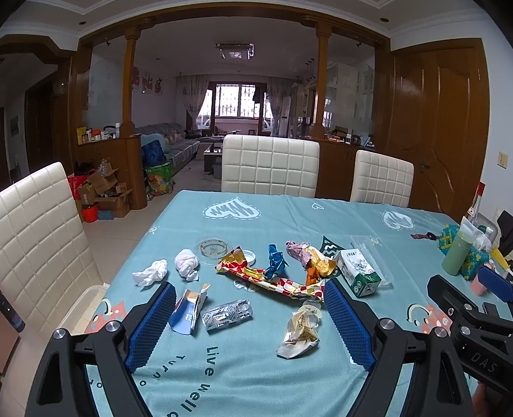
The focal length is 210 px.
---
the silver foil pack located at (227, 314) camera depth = 26.8 cm
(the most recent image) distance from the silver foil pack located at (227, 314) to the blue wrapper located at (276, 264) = 12.5 cm
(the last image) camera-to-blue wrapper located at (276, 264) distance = 35.3 cm
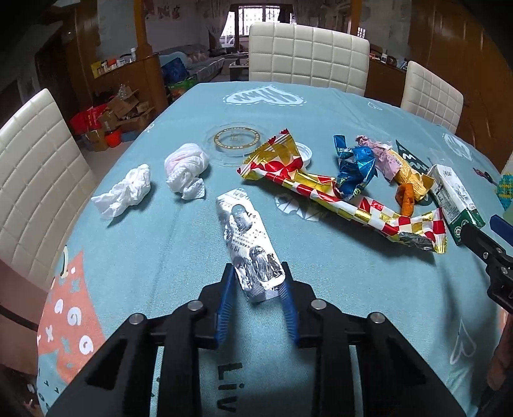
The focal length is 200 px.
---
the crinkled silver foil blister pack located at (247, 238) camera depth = 12.4 cm
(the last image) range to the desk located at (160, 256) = 14.1 cm
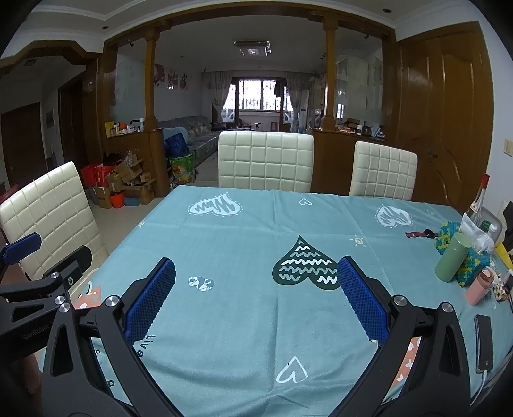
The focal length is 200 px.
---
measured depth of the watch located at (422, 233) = 47.0 cm
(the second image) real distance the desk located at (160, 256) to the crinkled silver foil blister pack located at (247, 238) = 7.4 cm
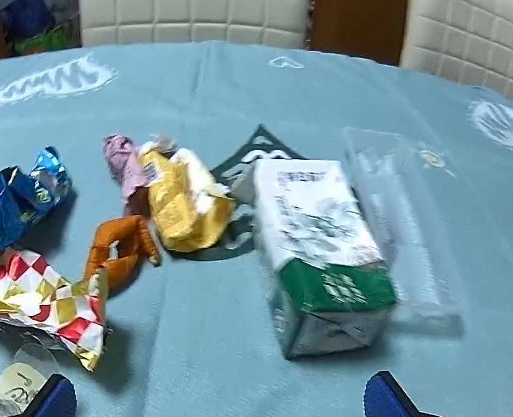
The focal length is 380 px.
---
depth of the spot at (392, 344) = 17.5 cm
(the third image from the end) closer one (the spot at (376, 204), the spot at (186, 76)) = the spot at (376, 204)
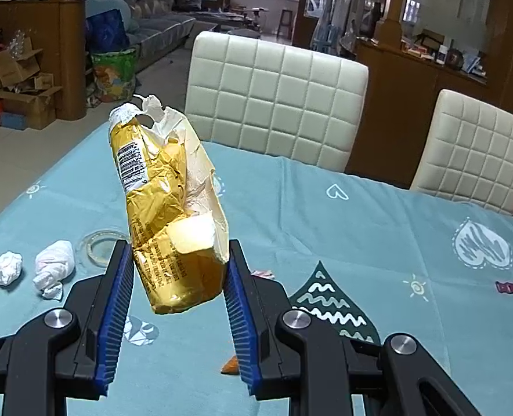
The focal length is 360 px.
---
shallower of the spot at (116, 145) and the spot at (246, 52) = the spot at (116, 145)
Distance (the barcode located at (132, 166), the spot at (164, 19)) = 462.7 cm
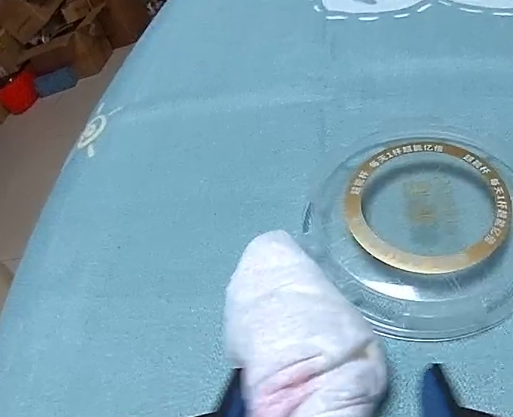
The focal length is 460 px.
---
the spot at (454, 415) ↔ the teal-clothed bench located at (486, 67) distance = 17.2 cm
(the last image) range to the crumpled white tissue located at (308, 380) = 10.3 cm
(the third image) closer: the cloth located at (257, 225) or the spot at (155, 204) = the cloth located at (257, 225)
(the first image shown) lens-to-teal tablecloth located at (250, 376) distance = 19.9 cm
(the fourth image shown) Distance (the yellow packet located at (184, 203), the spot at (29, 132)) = 20.5 cm
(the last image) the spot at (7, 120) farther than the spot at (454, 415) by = 194.5 cm
